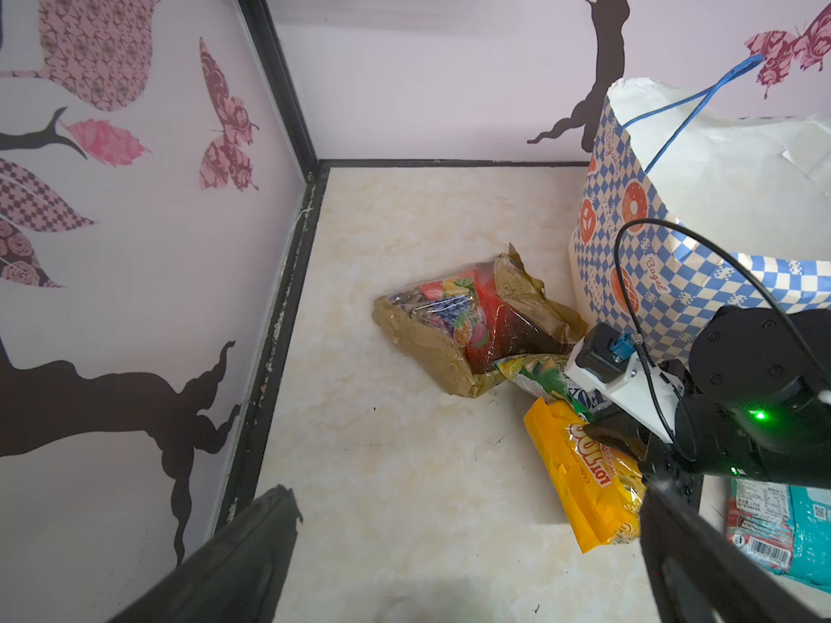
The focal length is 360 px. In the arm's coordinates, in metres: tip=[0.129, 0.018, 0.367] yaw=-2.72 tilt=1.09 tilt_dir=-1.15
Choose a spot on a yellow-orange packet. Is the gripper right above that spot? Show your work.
Yellow-orange packet: pixel (594, 476)
Spot straight below the gripper: (457, 560)
Error right in the picture ≈ 0.129 m
Error up in the picture ≈ 0.060 m
Picture right, in the arm's axes = (cos(yaw), sin(yaw)) = (cos(-2.72), sin(-2.72)) = (-0.912, -0.409)
Picture up, in the arm's axes = (-sin(yaw), cos(yaw)) = (0.409, -0.912)
Move = error right * picture right + error up * picture up = 0.129 * (-0.912, -0.409) + 0.060 * (0.409, -0.912) = (-0.093, -0.107) m
New position = tip + move = (0.129, 0.018) + (-0.093, -0.107) = (0.036, -0.089) m
Length of the move = sqrt((-0.093)^2 + (-0.107)^2) = 0.142 m
Lined up (within 0.02 m)? 0.142 >= 0.02, so no
